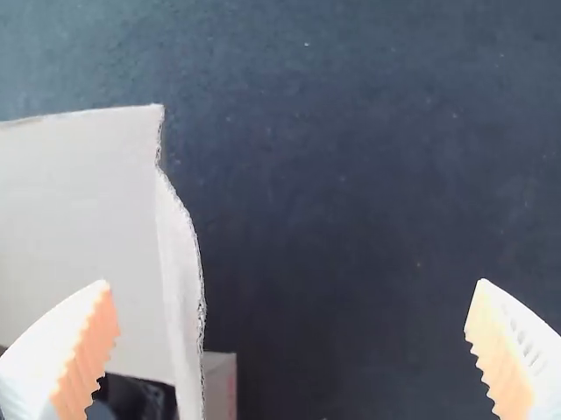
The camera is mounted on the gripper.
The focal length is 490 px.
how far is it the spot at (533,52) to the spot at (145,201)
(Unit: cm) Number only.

29.6

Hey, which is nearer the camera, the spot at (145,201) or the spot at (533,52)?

spot at (145,201)

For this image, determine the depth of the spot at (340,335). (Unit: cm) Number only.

29.0

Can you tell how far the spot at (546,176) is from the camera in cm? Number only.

28.8

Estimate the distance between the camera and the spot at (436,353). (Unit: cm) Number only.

28.1

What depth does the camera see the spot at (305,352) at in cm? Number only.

29.1

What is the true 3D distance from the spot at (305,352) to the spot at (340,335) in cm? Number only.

2.4

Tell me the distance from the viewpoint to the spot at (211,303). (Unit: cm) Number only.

30.2

